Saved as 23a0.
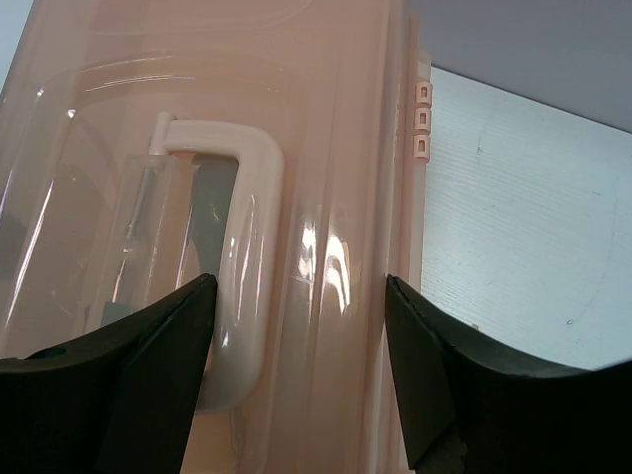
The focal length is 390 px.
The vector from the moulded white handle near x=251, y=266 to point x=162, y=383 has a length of 6 cm.
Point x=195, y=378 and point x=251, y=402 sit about 3 cm from each other.
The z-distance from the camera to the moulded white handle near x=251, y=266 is 15 cm.
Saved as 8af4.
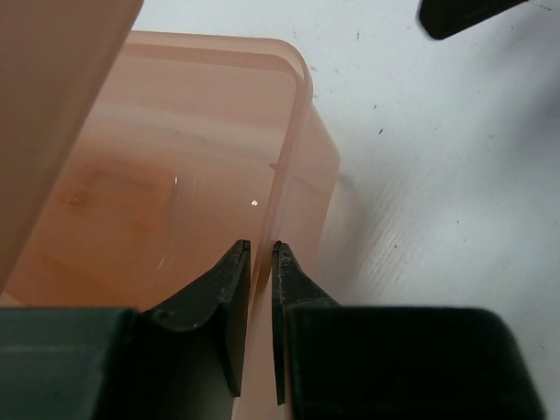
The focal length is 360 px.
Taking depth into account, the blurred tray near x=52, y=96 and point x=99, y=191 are 24 cm apart.
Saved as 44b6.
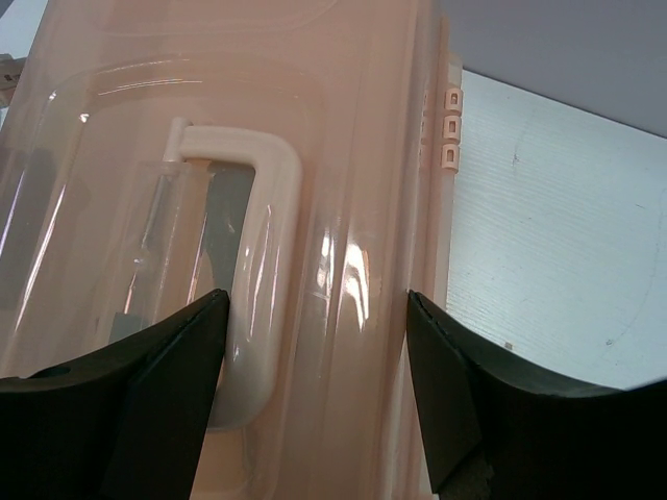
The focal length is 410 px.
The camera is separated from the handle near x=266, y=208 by 15 cm.
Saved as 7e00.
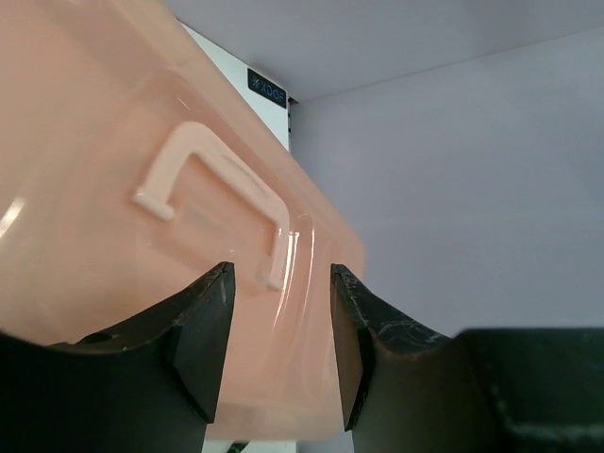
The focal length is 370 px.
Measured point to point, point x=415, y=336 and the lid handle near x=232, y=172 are 16 cm apart.
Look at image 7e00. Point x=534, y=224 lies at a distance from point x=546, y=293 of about 10 cm.
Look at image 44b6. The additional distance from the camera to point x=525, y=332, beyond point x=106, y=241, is 13 cm.
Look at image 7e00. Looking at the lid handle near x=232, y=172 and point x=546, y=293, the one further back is point x=546, y=293.
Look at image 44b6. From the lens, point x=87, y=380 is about 7 cm away.
